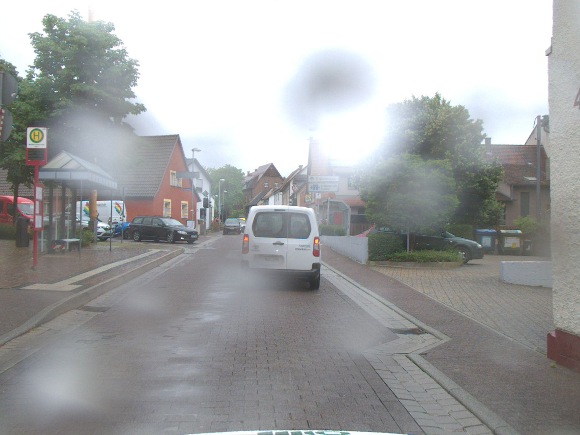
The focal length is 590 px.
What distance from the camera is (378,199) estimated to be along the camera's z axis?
20.5 metres

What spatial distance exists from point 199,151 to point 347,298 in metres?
34.2

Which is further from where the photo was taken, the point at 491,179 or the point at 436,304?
the point at 491,179

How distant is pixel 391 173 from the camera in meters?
19.9

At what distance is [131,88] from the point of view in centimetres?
2484

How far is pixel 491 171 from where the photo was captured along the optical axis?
114 ft

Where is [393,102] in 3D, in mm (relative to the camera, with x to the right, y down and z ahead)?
(6483, -6830, 36690)

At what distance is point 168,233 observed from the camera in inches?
1319

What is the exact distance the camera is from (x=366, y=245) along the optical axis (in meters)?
20.2

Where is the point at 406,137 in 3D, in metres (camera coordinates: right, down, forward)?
(6.84, -4.50, 34.66)

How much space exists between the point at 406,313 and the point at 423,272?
7385mm

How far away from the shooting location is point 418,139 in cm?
3486

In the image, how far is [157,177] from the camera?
46480mm

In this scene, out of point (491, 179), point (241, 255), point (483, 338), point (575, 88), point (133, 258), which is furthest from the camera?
point (491, 179)

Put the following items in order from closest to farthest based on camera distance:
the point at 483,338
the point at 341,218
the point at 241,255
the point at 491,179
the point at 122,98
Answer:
the point at 483,338
the point at 241,255
the point at 122,98
the point at 491,179
the point at 341,218

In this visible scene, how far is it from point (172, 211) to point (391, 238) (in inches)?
1221

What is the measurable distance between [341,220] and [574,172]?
3110cm

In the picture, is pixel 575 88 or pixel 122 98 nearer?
pixel 575 88

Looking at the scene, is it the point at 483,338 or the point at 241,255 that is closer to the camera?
the point at 483,338

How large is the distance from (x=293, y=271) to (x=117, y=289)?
3859 mm

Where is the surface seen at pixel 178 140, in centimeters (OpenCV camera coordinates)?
(-938, -613, 4891)

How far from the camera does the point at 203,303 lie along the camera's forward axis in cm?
1077

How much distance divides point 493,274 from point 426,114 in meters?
20.2
